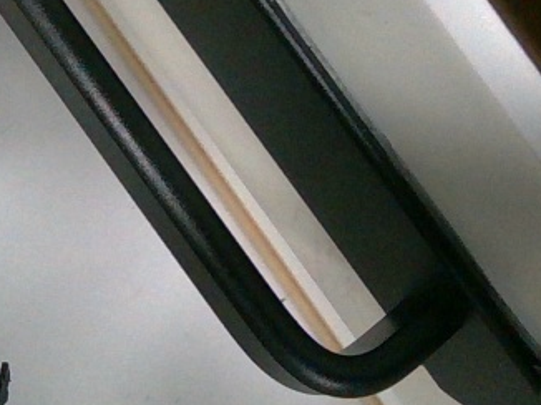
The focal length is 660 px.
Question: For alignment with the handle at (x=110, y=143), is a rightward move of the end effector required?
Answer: No

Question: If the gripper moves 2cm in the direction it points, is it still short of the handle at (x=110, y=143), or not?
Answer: No

